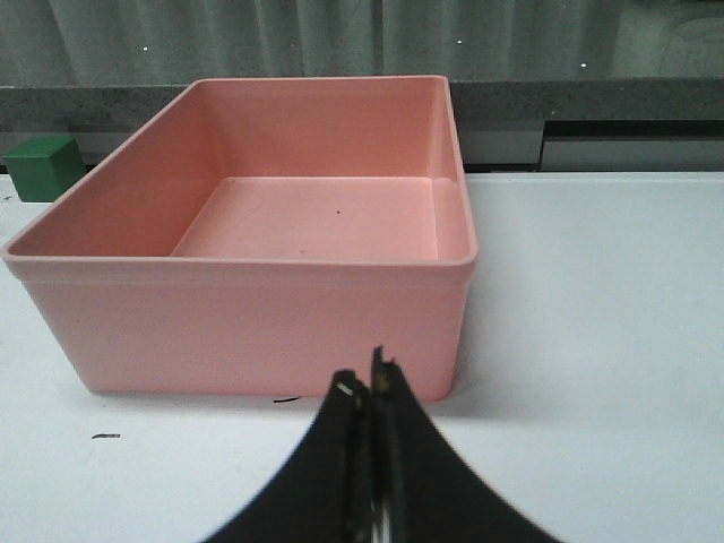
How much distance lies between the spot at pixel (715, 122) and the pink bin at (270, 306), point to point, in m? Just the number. 0.487
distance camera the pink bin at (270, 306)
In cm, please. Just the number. 28.0
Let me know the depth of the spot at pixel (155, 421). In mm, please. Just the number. 318
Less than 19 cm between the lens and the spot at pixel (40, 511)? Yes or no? no
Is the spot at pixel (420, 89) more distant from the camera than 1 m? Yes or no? no
